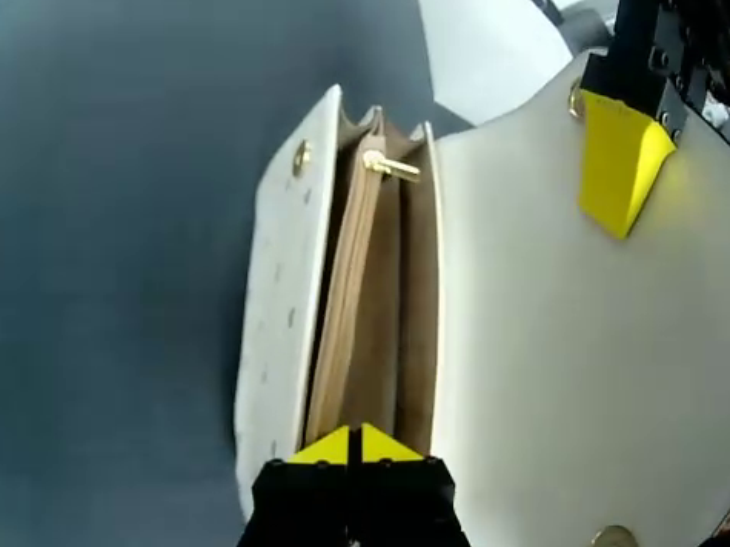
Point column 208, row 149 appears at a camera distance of 21.5cm.
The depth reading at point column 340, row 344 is 10.6cm.
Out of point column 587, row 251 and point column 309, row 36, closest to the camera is point column 587, row 251.
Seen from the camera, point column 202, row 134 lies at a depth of 21.3cm.
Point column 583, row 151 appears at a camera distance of 9.0cm.
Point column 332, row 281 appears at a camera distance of 11.1cm.
